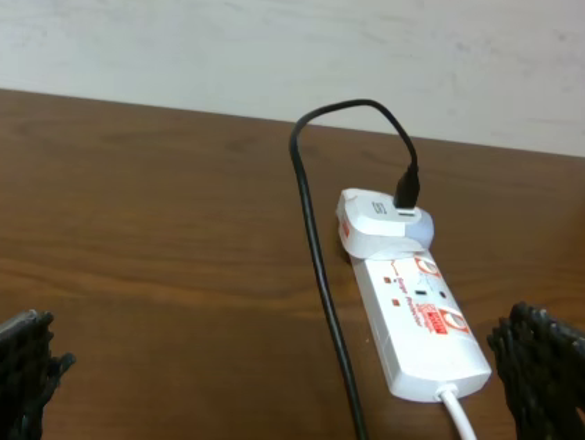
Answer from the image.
With the gripper as reference, the white adaptor at (437,369) sits to the right.
For the arm to point straight at the white adaptor at (437,369), its up/down shift in the gripper's own frame is 0.140 meters down.
The axial distance from the jaws to the white adaptor at (437,369) is 0.129 meters.
